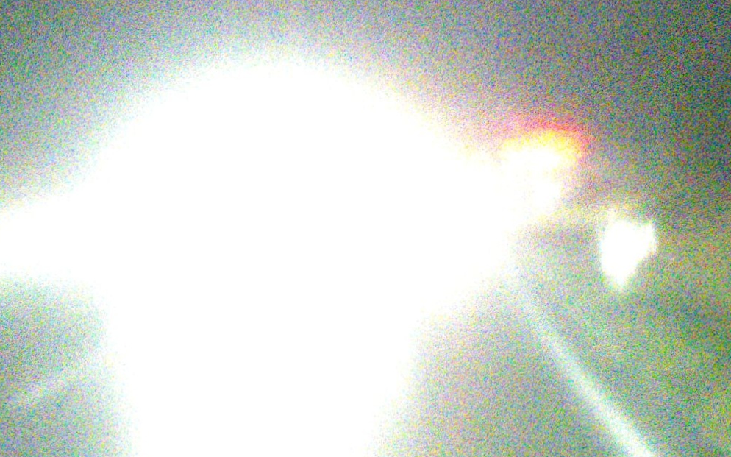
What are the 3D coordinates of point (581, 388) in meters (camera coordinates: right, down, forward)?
(1.50, 1.11, 17.52)

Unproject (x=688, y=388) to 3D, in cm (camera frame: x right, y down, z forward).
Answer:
(219, 108, 1708)

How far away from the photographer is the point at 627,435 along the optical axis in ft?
47.5

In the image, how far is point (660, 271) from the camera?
2863cm

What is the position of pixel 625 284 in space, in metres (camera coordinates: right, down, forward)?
(2.95, 0.63, 28.59)

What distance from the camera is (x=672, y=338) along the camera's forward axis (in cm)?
2208

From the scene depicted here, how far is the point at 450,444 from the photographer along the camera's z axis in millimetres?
13803

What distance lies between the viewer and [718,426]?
579 inches

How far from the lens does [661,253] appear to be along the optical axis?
28.6 metres

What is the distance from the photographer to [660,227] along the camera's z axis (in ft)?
93.8

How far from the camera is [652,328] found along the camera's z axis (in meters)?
23.1

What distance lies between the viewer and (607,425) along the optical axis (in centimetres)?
1543
